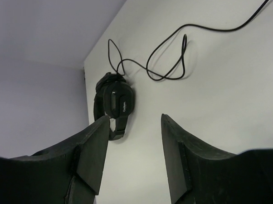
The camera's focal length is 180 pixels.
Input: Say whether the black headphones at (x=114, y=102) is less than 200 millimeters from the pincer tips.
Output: No.
